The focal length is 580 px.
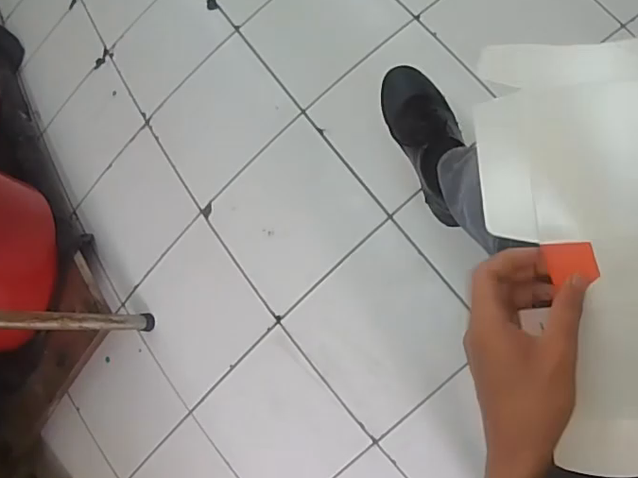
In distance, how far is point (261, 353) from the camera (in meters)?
1.155

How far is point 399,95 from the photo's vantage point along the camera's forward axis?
90.8cm

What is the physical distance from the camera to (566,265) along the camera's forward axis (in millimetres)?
358

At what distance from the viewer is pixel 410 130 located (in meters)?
0.881

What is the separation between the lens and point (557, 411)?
31.1cm

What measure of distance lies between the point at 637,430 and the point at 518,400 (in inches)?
3.81

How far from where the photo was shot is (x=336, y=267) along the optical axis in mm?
1105

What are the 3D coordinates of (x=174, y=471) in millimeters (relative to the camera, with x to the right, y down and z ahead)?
(-357, 498, 1217)

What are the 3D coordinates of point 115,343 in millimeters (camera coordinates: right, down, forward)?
(-501, 228, 1314)

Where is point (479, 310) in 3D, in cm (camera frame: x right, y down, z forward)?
(9.9, 4.4, 34.7)

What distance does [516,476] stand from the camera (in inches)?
12.18

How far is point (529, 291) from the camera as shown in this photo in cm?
37.9

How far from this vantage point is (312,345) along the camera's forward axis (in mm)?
1103
